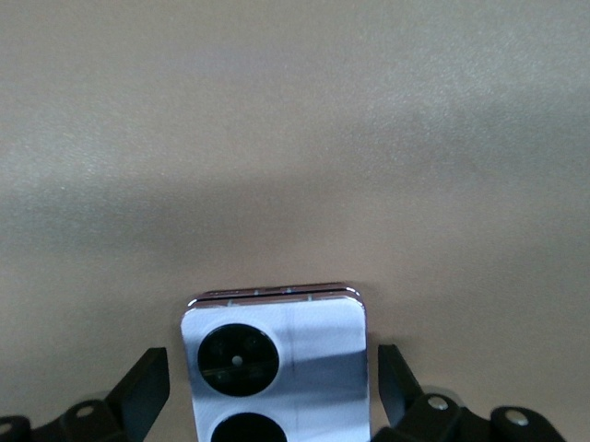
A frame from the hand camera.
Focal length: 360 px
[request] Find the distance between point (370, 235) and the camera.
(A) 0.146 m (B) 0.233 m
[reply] A
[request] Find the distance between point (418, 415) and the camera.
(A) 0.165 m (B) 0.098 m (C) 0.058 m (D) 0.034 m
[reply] B
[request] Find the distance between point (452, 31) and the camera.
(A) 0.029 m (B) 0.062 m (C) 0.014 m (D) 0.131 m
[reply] D
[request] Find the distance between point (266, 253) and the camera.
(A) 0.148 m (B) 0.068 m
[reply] A
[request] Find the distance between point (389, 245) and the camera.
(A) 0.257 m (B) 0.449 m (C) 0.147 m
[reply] C
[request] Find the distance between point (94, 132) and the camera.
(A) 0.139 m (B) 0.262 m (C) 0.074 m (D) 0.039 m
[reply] A
